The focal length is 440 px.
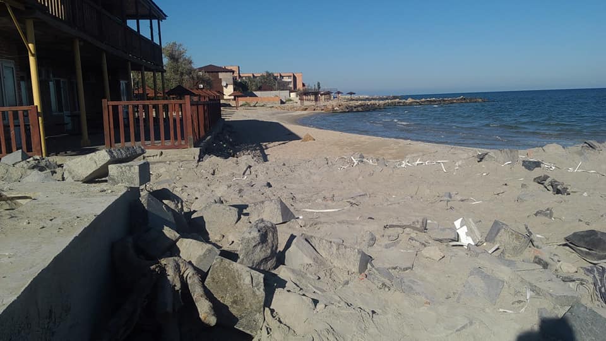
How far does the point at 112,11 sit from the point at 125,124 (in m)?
4.48

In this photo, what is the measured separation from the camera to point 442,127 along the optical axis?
33531mm

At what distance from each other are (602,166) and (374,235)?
6158 millimetres

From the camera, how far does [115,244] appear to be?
12.8ft

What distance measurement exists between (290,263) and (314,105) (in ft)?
222

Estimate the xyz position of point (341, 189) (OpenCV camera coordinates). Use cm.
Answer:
(72, 35, 829)

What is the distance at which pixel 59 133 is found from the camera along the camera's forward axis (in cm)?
1436

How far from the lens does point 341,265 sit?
186 inches

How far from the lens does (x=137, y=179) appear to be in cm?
532

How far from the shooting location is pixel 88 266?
331 cm

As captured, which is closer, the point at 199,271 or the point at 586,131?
the point at 199,271

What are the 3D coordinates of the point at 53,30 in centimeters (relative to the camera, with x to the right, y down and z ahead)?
(-546, -307, 959)

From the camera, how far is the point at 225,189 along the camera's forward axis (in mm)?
7453

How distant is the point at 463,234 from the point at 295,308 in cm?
277

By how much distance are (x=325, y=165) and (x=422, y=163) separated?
2.21m

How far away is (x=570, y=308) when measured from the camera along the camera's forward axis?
3.77m

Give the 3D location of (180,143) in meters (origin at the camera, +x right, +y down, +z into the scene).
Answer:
(-2.77, -0.62, 9.87)

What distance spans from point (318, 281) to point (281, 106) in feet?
191

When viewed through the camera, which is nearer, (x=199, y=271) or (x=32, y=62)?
(x=199, y=271)

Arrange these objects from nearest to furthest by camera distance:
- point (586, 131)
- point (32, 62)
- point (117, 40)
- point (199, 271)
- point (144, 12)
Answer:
point (199, 271) < point (32, 62) < point (117, 40) < point (144, 12) < point (586, 131)

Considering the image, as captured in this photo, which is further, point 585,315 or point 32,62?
point 32,62

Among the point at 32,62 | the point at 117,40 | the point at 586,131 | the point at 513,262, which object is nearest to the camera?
the point at 513,262

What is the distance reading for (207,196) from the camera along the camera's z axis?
22.6 feet
